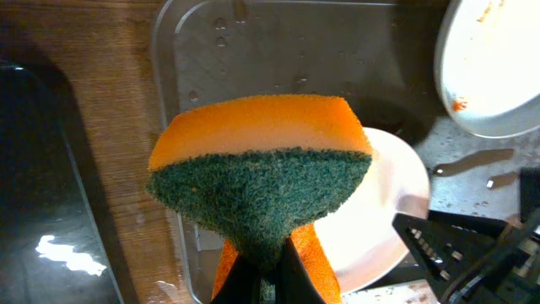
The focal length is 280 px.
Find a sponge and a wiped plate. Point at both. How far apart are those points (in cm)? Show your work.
Sponge: at (261, 157), depth ~ 6.5 cm
Wiped plate: at (364, 247), depth ~ 29.6 cm
Gap across the image ~ 14.6 cm
Depth gap = 29.6 - 6.5 = 23.1 cm
Total distance = sqrt(gap across the image**2 + depth gap**2) = sqrt(14.6**2 + 23.1**2) = 27.3 cm
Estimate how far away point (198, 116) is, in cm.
7.3
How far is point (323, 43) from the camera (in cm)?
21.3
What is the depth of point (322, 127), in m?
0.07
